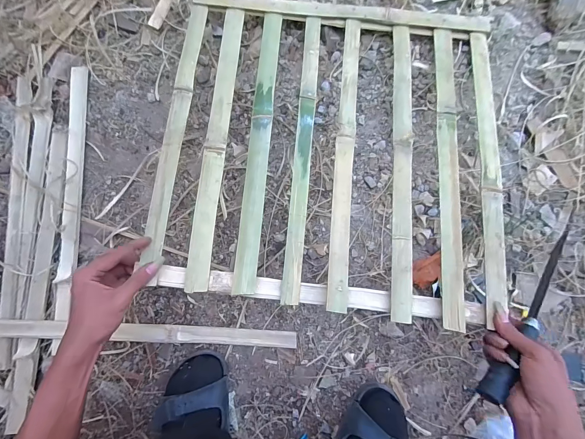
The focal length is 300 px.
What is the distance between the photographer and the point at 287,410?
18.68 inches

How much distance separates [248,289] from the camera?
14.71 inches

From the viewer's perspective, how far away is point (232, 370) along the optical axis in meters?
0.48

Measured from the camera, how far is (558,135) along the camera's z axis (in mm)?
502

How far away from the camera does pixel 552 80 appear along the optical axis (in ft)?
1.70

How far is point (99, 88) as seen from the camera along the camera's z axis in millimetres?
528

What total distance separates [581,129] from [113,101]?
78.2 cm

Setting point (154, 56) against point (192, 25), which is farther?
point (154, 56)

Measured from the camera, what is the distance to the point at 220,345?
484mm

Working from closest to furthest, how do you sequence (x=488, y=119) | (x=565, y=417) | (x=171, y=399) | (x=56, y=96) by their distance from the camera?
(x=565, y=417) < (x=171, y=399) < (x=488, y=119) < (x=56, y=96)

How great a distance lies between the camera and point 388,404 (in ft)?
1.47

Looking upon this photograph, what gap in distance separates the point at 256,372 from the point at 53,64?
0.65 meters

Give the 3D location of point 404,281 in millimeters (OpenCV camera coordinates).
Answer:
(145, 81, 394)

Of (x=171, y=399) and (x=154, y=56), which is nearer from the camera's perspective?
(x=171, y=399)

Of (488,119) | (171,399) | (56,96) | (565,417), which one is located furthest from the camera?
(56,96)

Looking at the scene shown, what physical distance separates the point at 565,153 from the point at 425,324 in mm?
350

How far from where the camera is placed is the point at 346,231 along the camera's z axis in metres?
0.40

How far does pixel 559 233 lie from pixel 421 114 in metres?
0.29

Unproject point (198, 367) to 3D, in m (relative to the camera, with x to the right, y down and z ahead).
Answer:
(-0.147, 0.231, 0.446)

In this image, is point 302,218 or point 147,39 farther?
point 147,39

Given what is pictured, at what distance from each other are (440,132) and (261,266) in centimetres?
34.3

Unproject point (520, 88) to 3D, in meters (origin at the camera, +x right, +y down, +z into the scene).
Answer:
(0.379, -0.217, 0.526)

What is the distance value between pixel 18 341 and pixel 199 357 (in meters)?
0.30
